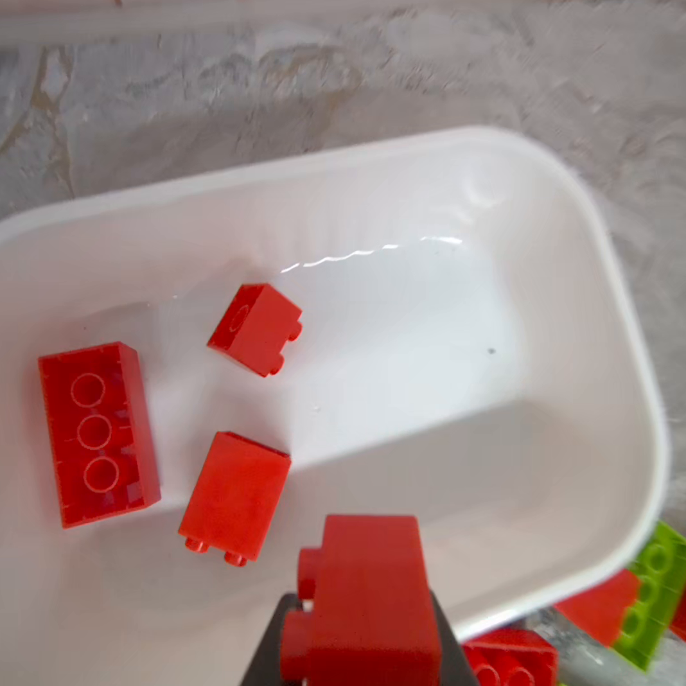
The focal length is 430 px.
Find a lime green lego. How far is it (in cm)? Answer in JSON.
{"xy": [665, 562], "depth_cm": 21.5}
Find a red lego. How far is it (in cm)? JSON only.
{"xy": [108, 482], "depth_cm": 17.0}
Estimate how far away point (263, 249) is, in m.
0.192
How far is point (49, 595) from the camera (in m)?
0.153
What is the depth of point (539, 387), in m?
0.217
